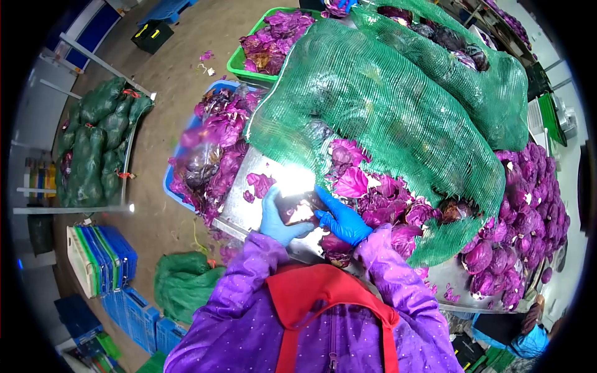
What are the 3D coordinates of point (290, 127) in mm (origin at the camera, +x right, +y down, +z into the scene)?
(-25, -151, 461)

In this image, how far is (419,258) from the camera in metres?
0.465

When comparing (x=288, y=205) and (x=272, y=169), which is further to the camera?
(x=272, y=169)

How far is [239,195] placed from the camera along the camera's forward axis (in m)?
0.520

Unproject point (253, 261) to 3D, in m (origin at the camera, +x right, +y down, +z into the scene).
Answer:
(-0.094, 0.145, 0.353)

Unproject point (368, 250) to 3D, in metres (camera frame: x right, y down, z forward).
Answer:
(0.128, 0.117, 0.332)

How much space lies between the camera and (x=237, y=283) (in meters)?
0.334

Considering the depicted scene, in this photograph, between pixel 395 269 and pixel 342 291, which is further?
pixel 395 269

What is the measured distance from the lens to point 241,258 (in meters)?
0.375

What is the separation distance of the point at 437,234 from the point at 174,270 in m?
1.604

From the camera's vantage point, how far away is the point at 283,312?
212 millimetres

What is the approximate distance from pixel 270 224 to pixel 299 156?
195mm

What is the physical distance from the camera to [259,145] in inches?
19.05

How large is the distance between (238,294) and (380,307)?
261 mm

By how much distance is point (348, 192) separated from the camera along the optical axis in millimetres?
494

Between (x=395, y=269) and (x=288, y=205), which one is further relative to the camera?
(x=288, y=205)

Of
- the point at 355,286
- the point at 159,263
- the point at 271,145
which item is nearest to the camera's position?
the point at 355,286

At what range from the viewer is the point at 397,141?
43.8 centimetres

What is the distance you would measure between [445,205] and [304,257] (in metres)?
0.444

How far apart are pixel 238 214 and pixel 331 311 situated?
37.2 centimetres

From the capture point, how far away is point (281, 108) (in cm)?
42.8

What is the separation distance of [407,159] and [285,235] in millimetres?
375

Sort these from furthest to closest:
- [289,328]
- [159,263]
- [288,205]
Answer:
[159,263] → [288,205] → [289,328]
